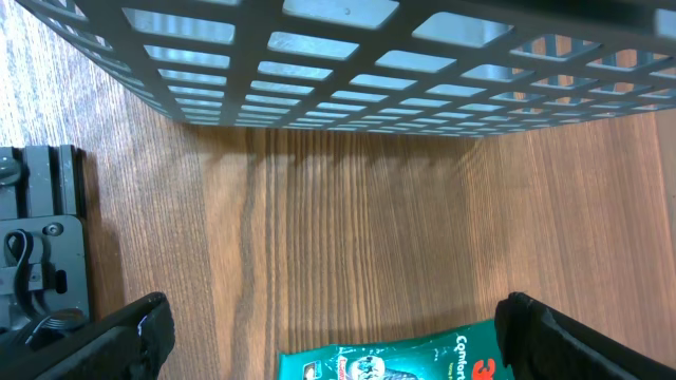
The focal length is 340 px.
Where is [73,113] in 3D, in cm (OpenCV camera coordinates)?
(-20.5, -6.0, 26.1)

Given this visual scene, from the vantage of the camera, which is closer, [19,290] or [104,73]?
[19,290]

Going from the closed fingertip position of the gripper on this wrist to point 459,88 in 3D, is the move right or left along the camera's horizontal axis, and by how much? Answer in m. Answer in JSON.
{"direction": "right", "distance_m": 0.060}

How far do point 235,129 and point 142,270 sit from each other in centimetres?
13.8

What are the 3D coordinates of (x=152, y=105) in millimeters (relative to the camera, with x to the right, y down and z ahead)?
(-118, -54, 215)

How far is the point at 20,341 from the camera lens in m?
0.216

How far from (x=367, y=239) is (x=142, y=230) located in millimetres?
197

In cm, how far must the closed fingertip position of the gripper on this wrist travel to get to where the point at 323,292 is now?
23.3

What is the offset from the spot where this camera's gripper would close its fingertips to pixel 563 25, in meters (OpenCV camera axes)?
(0.067, -0.082, 0.004)

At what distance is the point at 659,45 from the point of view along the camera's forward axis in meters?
0.116

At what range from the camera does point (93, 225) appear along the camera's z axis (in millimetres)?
261

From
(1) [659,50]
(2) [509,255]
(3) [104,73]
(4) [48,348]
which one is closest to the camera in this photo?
(4) [48,348]

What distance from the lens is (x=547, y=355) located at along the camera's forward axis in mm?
76

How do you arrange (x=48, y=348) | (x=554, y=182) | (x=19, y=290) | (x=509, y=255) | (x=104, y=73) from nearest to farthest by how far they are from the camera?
(x=48, y=348), (x=19, y=290), (x=104, y=73), (x=509, y=255), (x=554, y=182)

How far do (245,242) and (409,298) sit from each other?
175 millimetres

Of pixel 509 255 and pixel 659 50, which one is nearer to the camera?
pixel 659 50

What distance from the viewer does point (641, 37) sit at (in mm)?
110

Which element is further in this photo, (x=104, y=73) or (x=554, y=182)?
(x=554, y=182)

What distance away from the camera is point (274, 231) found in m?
0.308

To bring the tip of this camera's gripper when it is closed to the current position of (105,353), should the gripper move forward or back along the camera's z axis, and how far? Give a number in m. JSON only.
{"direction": "back", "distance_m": 0.027}

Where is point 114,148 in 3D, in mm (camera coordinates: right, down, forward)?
(-178, -34, 269)

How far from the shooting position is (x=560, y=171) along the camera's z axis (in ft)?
1.454

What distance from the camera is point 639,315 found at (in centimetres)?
47.8

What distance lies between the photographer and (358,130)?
29.7cm

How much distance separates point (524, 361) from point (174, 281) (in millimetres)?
265

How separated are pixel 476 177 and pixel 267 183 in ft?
0.780

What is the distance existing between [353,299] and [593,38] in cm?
27.7
